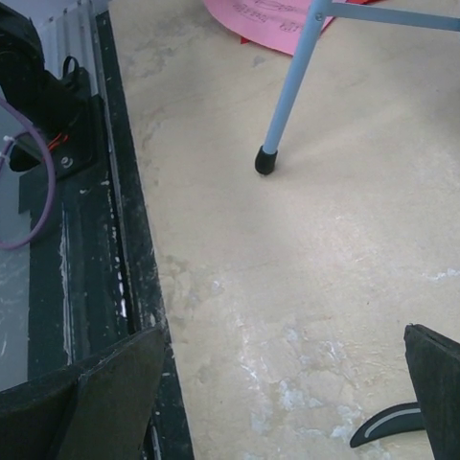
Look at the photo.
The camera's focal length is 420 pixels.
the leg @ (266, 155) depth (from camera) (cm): 39.0
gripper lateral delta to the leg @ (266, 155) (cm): 1.6 left
